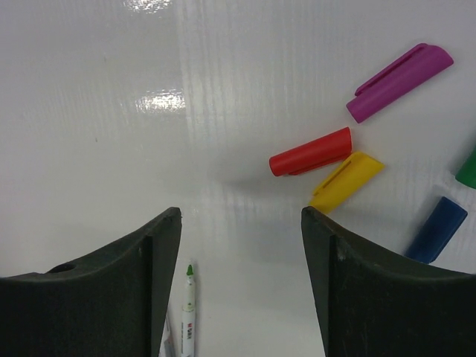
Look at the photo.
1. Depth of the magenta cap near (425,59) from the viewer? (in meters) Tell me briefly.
The camera sees the magenta cap near (425,59) at a depth of 0.116 meters.
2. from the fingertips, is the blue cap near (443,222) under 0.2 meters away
Yes
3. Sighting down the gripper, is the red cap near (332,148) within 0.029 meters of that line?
No
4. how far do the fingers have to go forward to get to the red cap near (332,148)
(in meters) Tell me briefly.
The approach-axis offset between the TCP and the red cap near (332,148) is 0.018 meters.
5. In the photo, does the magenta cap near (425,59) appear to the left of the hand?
No
